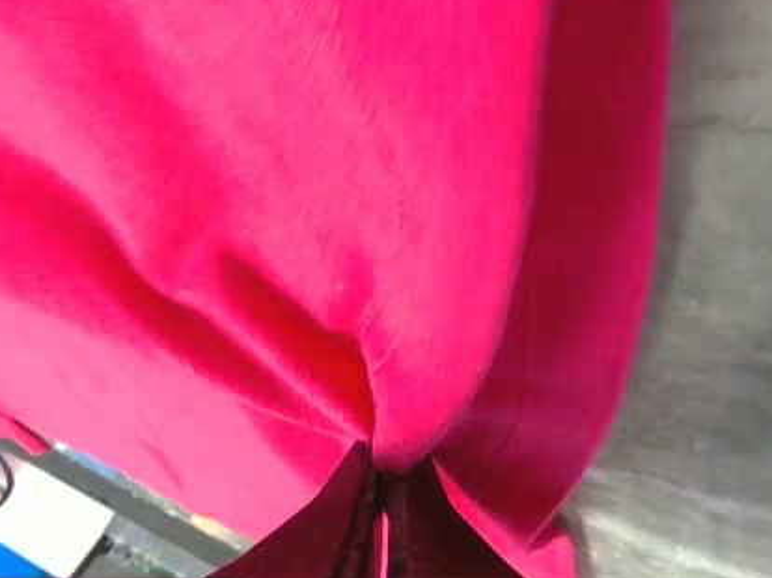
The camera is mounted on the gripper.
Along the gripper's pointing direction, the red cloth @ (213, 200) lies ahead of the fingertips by 1.1 centimetres.
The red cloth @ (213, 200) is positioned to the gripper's left.
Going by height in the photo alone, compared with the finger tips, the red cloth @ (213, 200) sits higher.
